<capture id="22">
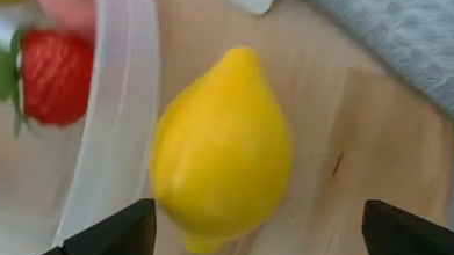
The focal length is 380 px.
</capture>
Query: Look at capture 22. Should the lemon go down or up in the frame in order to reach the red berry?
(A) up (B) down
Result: A
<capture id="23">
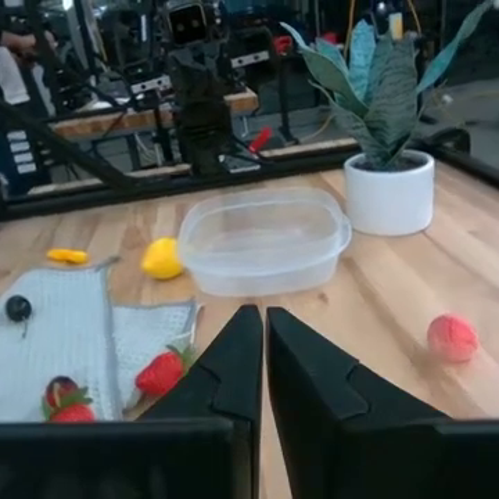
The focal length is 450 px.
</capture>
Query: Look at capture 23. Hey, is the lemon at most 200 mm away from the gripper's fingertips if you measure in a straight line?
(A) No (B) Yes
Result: A
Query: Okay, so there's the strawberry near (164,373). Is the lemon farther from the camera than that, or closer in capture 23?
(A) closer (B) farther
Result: B
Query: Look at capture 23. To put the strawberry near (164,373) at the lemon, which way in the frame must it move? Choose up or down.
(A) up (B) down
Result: A
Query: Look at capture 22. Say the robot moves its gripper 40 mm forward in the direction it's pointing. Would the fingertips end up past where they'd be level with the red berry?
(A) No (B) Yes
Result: B
